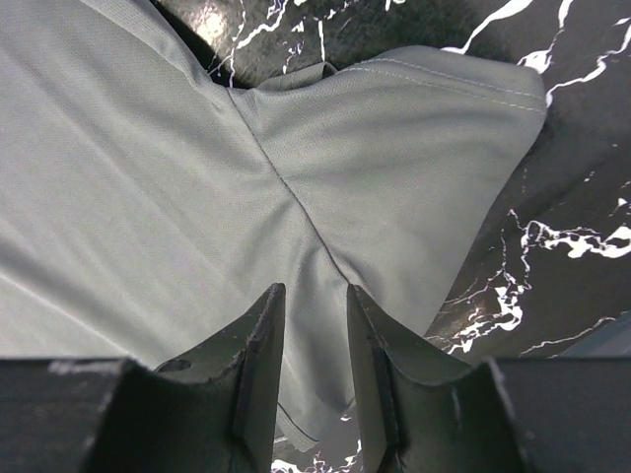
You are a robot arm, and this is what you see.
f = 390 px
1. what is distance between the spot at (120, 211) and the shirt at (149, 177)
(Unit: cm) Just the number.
3.2
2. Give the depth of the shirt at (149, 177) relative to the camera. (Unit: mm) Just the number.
227
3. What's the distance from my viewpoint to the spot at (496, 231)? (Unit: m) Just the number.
0.210
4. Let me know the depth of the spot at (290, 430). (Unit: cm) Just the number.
29.7
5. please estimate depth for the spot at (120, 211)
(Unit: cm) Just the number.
23.9
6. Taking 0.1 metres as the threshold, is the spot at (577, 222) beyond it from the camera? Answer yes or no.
Yes
